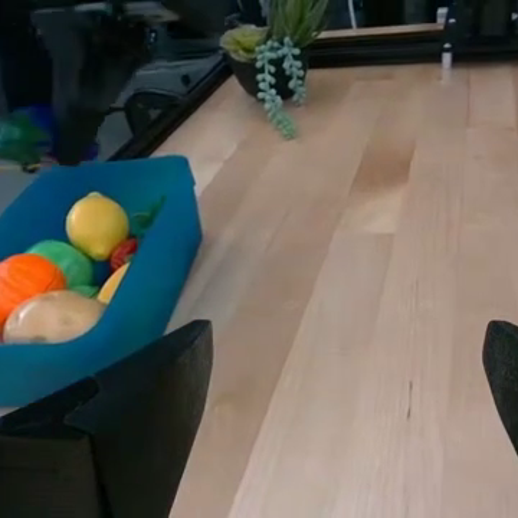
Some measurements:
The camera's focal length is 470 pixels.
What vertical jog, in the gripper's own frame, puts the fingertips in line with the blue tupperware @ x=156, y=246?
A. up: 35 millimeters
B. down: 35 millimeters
B

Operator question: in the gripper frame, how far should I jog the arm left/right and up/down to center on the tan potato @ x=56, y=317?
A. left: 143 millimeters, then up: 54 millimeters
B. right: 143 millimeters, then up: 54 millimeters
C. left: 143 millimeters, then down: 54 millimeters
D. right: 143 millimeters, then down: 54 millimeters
C

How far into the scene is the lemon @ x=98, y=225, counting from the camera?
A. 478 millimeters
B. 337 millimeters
B

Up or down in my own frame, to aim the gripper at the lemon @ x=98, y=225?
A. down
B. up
A

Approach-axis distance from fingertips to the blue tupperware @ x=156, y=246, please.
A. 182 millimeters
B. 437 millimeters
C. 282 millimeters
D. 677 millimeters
A

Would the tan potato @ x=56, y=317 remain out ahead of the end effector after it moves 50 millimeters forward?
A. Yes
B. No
A

